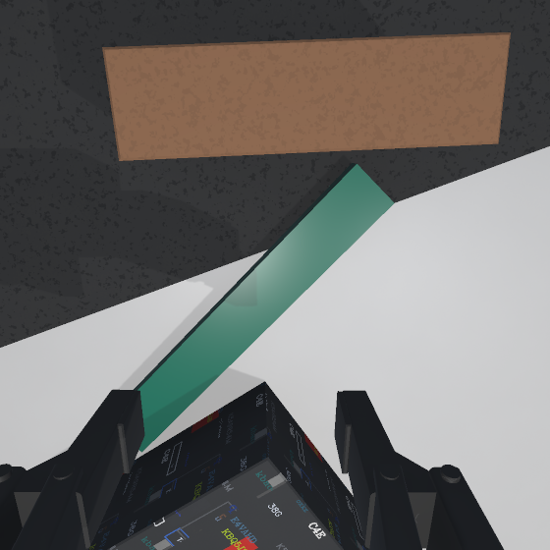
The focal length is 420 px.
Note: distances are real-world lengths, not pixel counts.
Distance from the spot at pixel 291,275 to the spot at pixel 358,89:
4.0 inches
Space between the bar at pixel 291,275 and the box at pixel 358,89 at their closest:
0.3 inches
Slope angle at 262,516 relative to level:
0°
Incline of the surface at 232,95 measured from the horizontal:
0°
